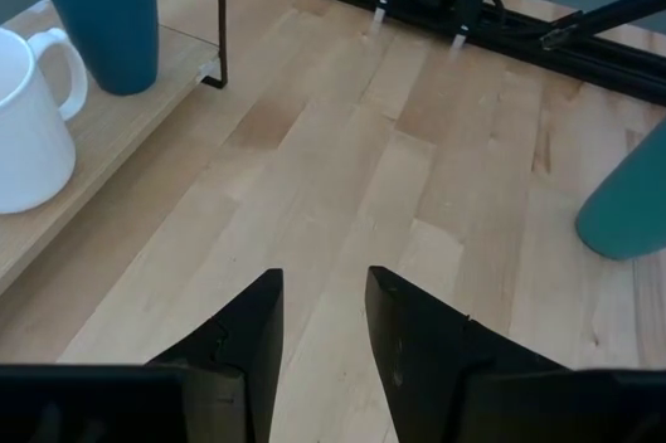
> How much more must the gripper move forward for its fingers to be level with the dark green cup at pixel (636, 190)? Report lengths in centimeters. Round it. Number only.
20
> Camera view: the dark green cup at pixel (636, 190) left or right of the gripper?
right
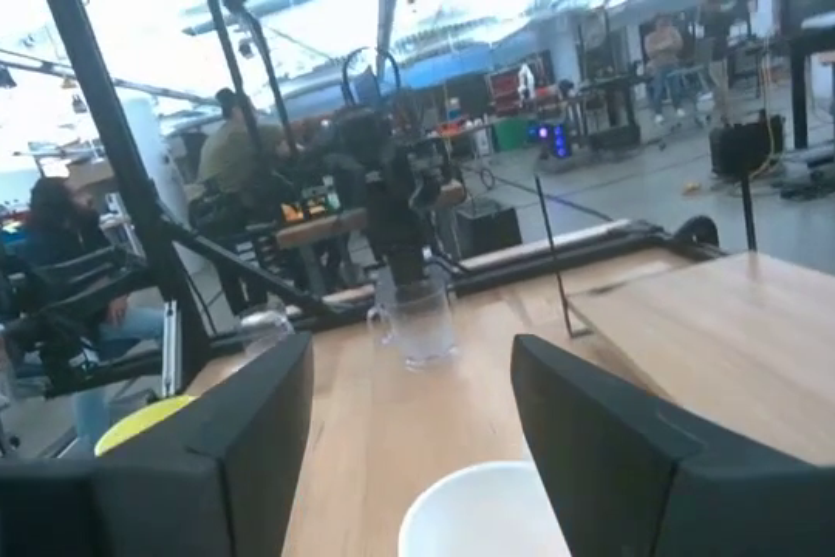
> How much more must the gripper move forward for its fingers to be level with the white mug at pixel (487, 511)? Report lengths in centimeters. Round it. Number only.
9
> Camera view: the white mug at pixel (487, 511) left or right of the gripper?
right
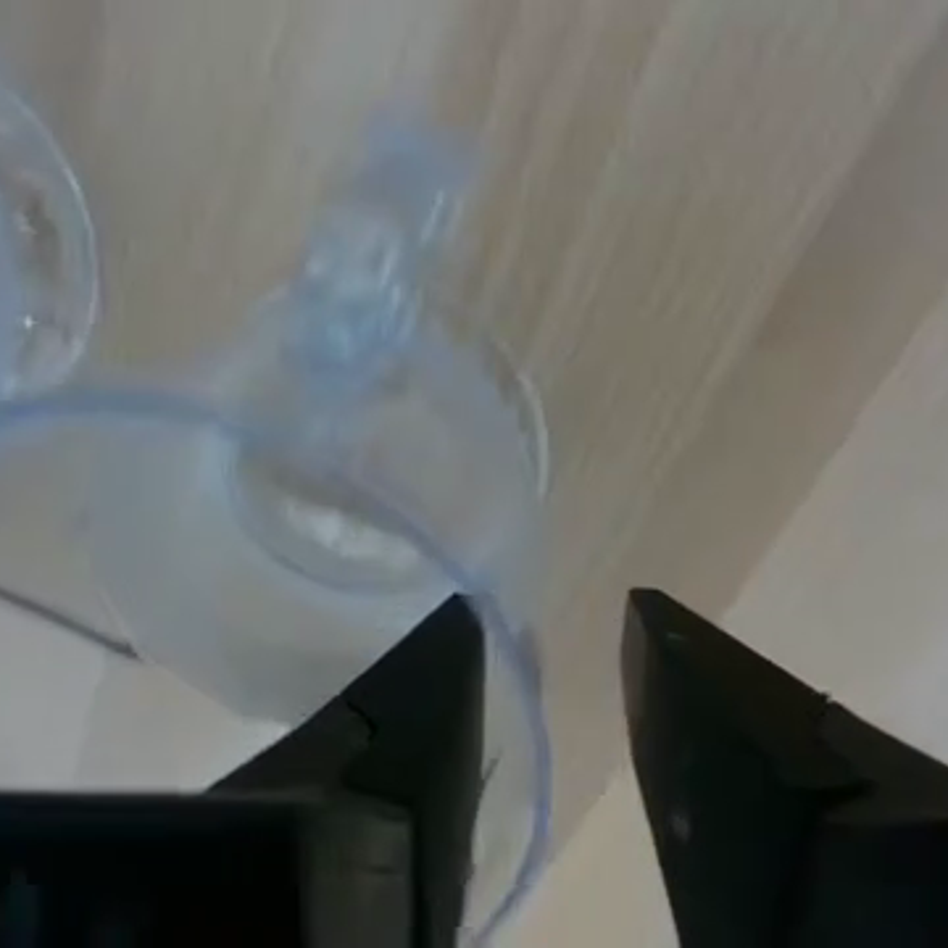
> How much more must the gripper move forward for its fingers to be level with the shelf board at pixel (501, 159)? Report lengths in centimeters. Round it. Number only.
5
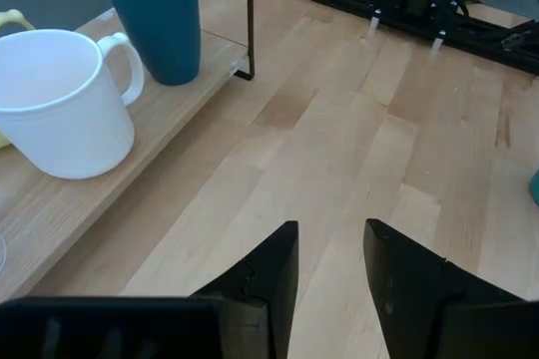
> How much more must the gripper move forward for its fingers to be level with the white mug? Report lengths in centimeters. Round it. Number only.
12
